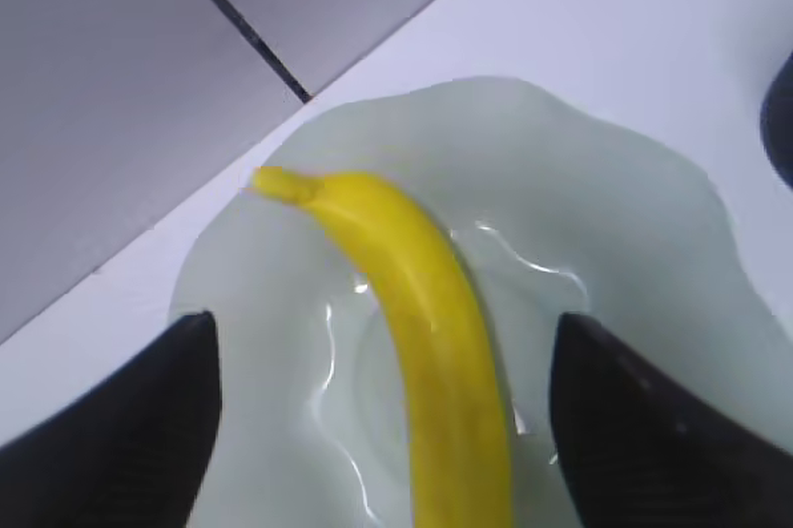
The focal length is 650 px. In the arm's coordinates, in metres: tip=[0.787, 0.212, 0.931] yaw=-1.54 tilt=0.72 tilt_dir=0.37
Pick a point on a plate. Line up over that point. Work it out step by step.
Plate: pixel (634, 209)
Going straight down, the gripper lands at: (474, 372)
Gap right in the image: about 0.058 m
Gap up in the image: about 0.054 m
Image right, in the arm's axes = (cos(yaw), sin(yaw)) = (cos(-1.54), sin(-1.54)) = (0.031, -1.000)
Image up, in the arm's axes = (-sin(yaw), cos(yaw)) = (1.000, 0.031)
Move = gap right * image right + gap up * image up = 0.058 * (0.031, -1.000) + 0.054 * (1.000, 0.031) = (0.056, -0.056) m
New position = tip + move = (0.787, 0.212) + (0.056, -0.056) = (0.843, 0.156) m
Distance to move = sqrt(0.056^2 + (-0.056)^2) = 0.079 m
Lined up to begin with (within 0.02 m)? 0.079 >= 0.02, so no
